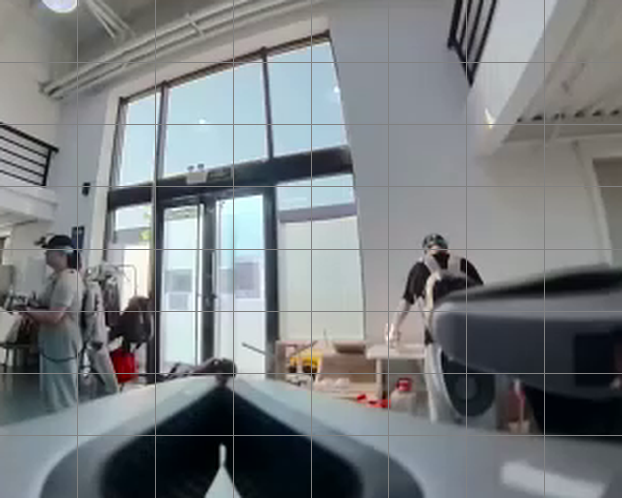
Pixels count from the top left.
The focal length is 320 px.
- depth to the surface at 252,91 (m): 3.89
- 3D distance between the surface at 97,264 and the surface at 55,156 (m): 2.25
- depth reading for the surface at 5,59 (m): 2.88
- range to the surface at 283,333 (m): 3.40
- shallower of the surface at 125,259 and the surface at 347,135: surface at 347,135
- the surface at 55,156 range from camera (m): 4.06
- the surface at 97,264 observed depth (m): 3.79
